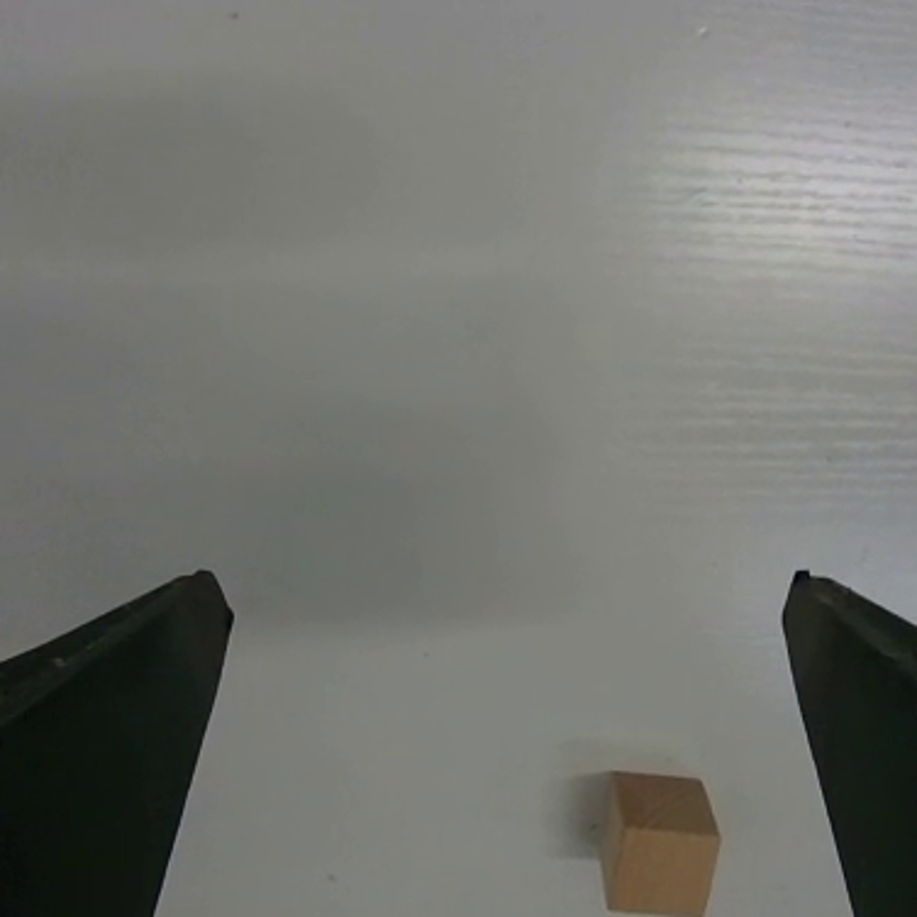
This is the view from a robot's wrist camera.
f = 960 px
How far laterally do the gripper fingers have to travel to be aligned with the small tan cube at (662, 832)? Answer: 4.1 cm right
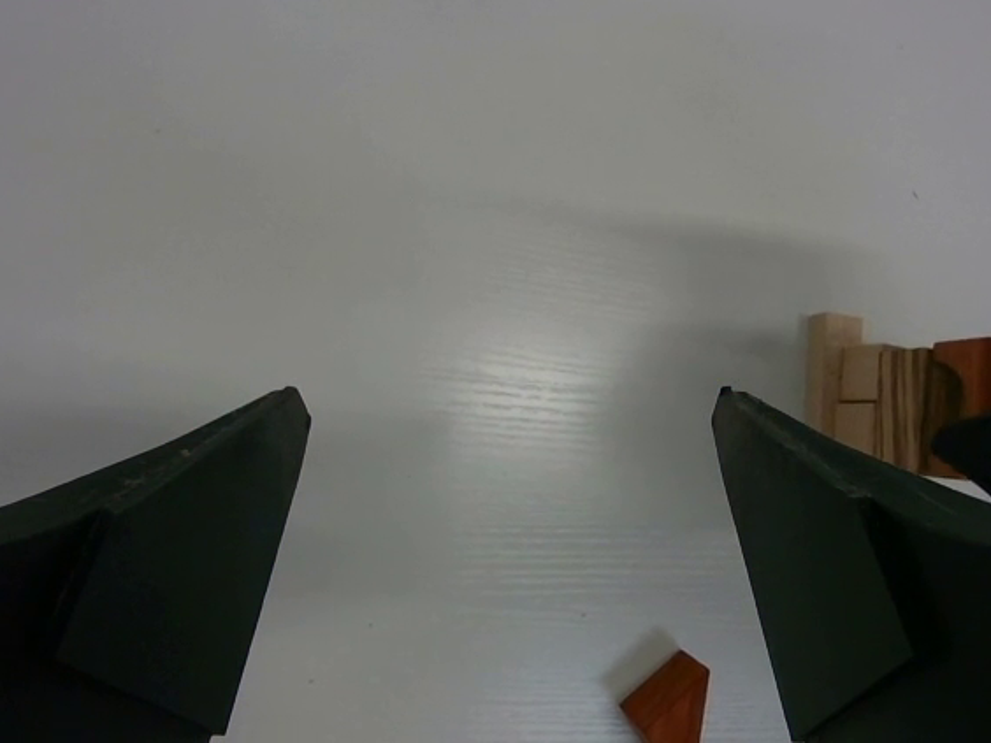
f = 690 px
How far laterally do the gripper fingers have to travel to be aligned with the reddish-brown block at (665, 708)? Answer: 6.5 cm right
